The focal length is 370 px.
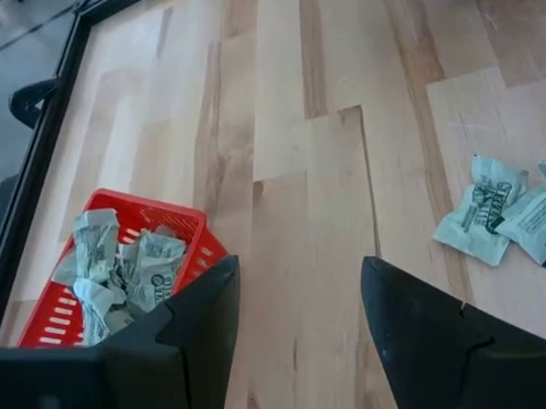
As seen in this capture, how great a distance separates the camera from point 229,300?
8.6cm

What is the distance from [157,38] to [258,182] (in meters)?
0.262

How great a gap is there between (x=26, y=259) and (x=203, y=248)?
25.9 cm

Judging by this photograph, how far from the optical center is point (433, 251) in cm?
20.5

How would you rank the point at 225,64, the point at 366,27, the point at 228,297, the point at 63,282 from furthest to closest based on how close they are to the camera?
1. the point at 225,64
2. the point at 366,27
3. the point at 63,282
4. the point at 228,297

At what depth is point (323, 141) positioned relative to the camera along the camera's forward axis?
0.268 m

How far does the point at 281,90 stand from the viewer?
0.307m

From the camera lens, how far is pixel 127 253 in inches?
9.74

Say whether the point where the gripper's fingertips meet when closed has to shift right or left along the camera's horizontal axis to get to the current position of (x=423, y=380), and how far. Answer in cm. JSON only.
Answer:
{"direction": "right", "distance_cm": 2.1}

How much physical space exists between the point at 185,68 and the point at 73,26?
9.93 inches

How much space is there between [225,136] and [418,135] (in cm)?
15.4

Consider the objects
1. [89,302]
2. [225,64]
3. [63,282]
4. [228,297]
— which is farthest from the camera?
[225,64]

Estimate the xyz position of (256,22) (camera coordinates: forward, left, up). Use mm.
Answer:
(357, 16, 177)

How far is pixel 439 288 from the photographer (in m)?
0.197

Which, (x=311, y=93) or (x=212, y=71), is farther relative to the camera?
(x=212, y=71)

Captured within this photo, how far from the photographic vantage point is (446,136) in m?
0.229

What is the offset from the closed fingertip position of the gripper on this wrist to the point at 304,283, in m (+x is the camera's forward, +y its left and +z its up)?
(0.121, -0.011, -0.029)

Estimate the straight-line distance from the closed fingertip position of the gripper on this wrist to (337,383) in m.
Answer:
0.121

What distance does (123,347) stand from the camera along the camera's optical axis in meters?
0.056

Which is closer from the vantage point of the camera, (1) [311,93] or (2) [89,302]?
(2) [89,302]

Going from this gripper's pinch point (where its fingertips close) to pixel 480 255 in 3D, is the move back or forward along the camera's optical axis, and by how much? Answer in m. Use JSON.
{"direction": "forward", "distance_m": 0.081}

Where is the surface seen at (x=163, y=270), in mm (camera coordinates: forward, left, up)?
(237, 71, -43)

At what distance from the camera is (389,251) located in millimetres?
216

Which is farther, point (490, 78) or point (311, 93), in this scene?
point (311, 93)

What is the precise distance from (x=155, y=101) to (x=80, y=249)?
0.187m

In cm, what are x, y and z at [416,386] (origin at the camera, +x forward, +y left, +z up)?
(7.5, -2.9, -3.7)

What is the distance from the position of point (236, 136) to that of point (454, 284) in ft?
0.646
